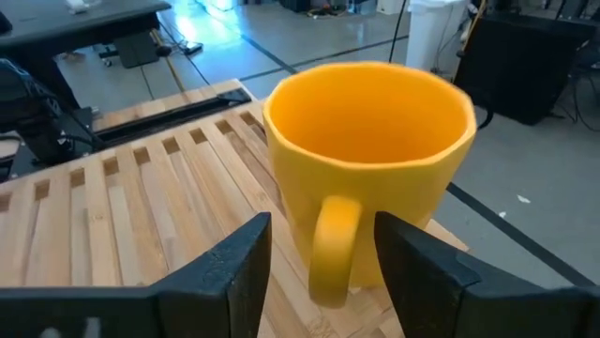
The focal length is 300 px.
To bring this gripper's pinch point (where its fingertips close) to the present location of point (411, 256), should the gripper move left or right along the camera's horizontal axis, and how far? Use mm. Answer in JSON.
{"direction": "right", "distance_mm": 19}

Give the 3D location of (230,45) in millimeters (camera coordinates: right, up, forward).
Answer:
(-759, 1408, 3413)

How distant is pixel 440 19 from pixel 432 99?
8.588 feet

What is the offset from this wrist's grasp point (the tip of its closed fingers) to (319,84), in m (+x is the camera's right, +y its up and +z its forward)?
(0.000, 0.062, 0.043)

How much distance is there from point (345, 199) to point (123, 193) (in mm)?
205

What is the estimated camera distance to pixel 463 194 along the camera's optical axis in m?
1.603

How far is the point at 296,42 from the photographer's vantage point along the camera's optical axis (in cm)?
337.2

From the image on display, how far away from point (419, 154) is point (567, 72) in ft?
7.456

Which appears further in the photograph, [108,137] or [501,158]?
[501,158]

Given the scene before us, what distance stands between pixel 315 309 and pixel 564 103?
283.0cm

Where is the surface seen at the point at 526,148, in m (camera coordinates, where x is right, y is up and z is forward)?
(1.417, 0.135, 1.859)

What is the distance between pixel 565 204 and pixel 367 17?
331.3 cm

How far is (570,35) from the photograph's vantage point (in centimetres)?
164.5

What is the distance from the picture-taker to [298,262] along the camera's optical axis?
7.33 inches

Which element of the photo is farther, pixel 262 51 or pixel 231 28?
pixel 231 28

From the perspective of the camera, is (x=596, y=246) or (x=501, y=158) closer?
(x=596, y=246)

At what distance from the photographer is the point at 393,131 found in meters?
0.161

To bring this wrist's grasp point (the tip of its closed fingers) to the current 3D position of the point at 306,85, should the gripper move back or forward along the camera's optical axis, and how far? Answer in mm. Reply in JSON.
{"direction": "forward", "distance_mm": 38}

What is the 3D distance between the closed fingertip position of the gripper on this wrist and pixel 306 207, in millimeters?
20

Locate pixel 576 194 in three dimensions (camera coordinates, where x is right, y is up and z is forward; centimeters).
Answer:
(144.7, -12.5, 155.9)

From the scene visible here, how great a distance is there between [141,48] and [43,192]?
127.46 inches

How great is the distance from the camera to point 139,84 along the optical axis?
2.667m

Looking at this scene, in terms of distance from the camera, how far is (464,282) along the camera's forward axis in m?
0.060

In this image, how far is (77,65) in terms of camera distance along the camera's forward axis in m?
3.127

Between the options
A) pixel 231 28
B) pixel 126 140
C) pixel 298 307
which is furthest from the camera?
pixel 231 28

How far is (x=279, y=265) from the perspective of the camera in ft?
0.612

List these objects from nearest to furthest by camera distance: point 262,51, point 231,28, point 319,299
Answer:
point 319,299 < point 262,51 < point 231,28
